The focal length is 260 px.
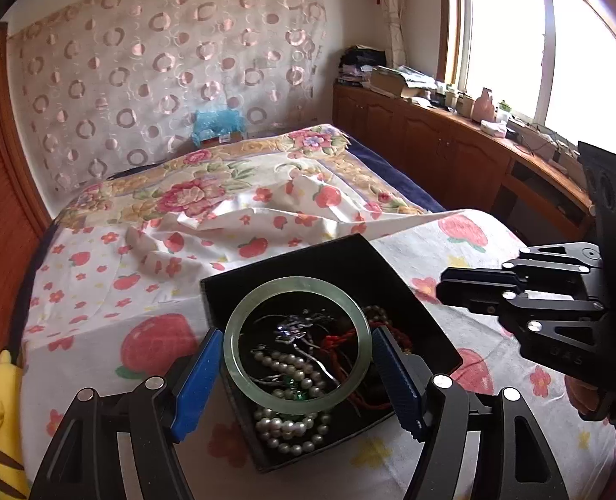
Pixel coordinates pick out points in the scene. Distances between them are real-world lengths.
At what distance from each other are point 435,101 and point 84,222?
1977mm

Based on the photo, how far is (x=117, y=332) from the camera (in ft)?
0.596

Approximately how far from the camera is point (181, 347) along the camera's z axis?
0.180 meters

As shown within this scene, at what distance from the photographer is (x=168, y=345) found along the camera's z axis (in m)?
0.179

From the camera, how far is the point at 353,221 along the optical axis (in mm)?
654

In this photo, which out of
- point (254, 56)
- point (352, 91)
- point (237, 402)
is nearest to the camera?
point (237, 402)

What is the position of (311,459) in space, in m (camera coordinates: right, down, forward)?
(0.004, 0.133, 0.126)

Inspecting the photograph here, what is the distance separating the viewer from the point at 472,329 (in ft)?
0.646

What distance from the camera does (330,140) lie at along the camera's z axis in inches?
46.13

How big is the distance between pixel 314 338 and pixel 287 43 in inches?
77.72

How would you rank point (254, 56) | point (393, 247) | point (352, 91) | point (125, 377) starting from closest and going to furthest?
point (125, 377) → point (393, 247) → point (254, 56) → point (352, 91)

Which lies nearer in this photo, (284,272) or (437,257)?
(284,272)

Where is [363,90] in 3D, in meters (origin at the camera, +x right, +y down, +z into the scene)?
(0.400, -1.149, 1.571)

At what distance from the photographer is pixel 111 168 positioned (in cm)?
138.7

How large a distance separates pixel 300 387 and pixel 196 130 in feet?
6.133

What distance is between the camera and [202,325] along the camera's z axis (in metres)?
0.196

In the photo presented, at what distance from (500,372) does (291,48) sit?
6.663 feet

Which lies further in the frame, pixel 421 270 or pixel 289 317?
pixel 421 270

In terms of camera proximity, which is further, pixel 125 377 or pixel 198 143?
pixel 198 143

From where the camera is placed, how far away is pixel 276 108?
171.8 centimetres

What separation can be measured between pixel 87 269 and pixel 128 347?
58.8 cm

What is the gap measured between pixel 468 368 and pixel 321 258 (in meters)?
0.156

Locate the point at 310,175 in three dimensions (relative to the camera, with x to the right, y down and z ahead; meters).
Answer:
(0.012, -0.285, 0.960)
